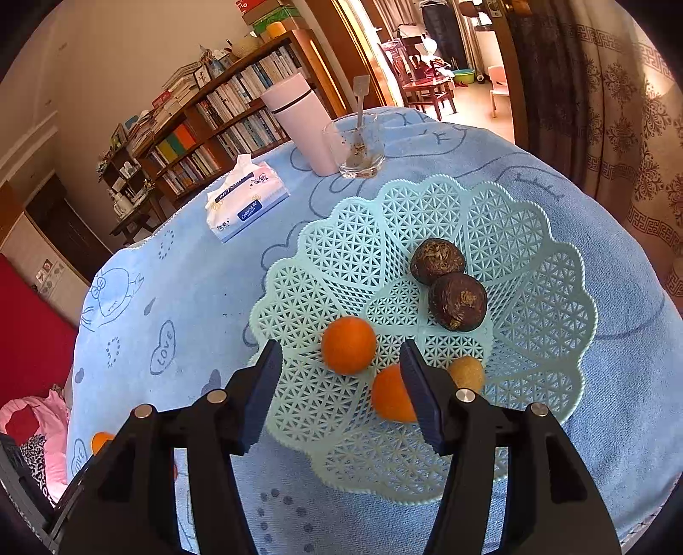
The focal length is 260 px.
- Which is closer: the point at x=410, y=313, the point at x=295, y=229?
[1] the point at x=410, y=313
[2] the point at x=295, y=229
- 1
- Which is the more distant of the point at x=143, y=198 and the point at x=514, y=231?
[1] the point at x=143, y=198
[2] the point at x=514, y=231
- 1
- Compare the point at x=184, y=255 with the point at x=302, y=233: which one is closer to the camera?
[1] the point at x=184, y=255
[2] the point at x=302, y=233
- 2
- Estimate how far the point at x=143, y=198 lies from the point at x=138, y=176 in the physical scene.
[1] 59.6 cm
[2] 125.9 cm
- 1
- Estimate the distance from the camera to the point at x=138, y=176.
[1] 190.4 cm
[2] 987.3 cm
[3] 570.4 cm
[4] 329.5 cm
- 1
